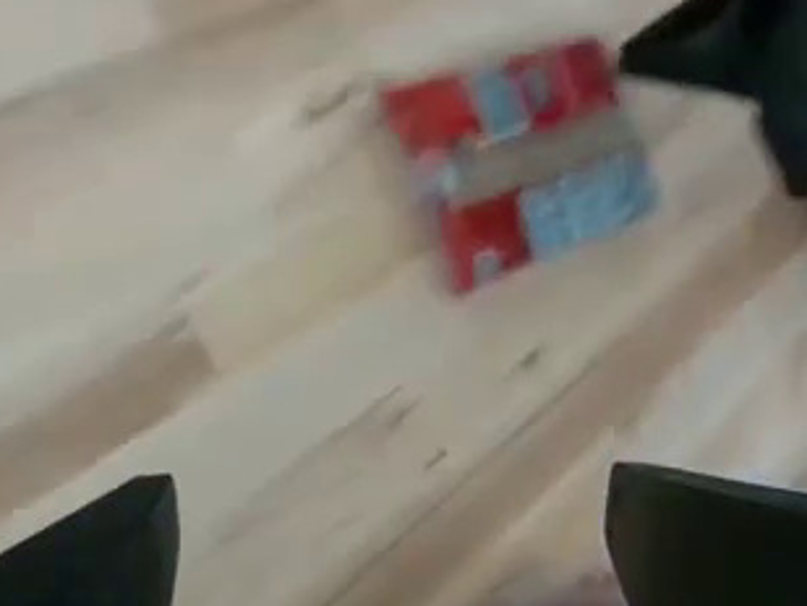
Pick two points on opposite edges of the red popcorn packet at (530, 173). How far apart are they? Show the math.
Actual span ≈ 10.7 cm
Opposite edges: (490, 70), (561, 252)
Apparent span = √((561 - 490)² + (252 - 70)²) = 195 px
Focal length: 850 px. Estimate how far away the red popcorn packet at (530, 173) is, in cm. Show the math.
Depth = focal length × actual span / apparent span = 850 × 10.7 / 195 = 46.6 cm
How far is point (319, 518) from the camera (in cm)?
35.8
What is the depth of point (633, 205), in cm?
50.1
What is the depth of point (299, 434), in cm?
36.1
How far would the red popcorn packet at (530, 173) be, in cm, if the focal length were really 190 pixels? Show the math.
Depth = focal length × actual span / apparent span = 190 × 10.7 / 195 = 10.4 cm
